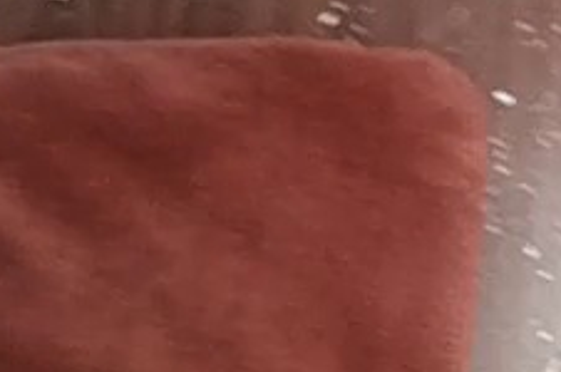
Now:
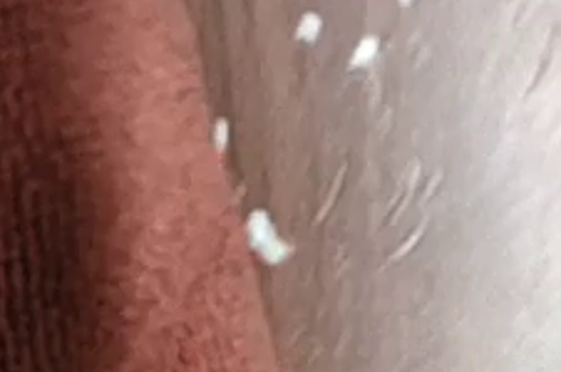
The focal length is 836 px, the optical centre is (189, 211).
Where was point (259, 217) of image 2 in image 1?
out of view
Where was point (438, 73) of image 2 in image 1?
out of view
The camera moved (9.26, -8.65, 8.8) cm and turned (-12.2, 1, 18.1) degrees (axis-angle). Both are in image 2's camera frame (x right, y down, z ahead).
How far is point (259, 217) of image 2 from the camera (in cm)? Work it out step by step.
Match in image 1: out of view, so can't triangulate
Estimated depth ≈ 9.8 cm
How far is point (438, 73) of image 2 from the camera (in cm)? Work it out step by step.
Match in image 1: out of view, so can't triangulate
Estimated depth ≈ 9.6 cm
